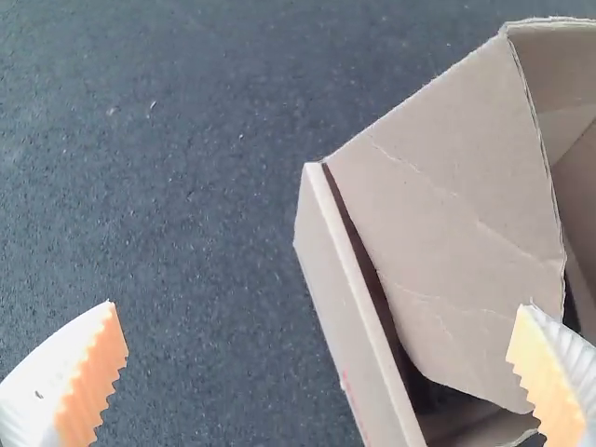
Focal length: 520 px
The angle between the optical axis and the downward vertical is 15 deg.
